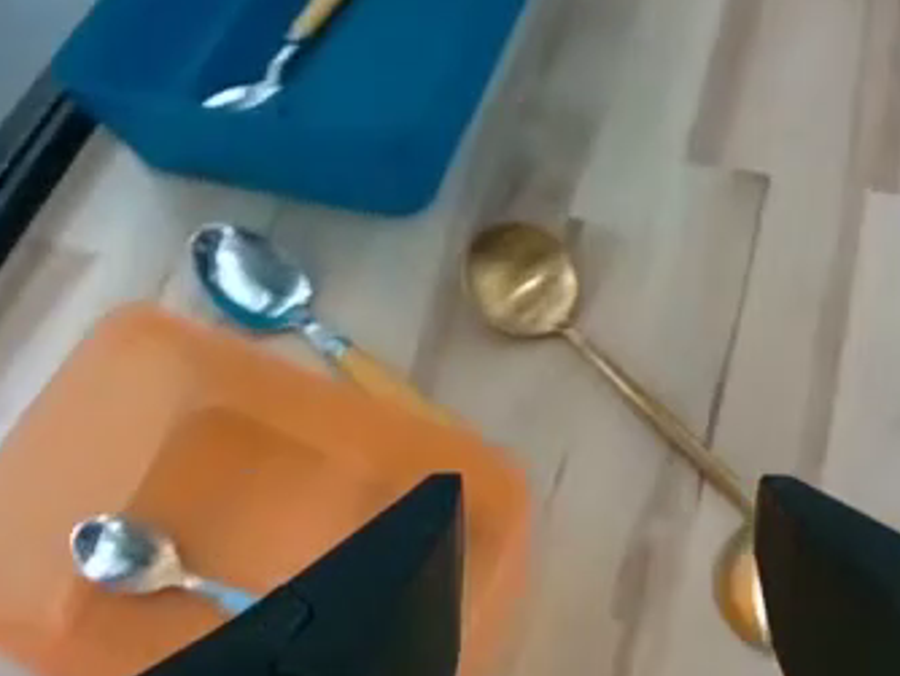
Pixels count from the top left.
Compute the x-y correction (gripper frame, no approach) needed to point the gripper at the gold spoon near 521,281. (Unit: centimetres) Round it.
It's 2 cm to the left and 4 cm down in the gripper's frame.
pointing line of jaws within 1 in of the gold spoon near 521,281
nope
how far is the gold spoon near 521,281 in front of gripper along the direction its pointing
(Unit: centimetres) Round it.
Still 27 cm.
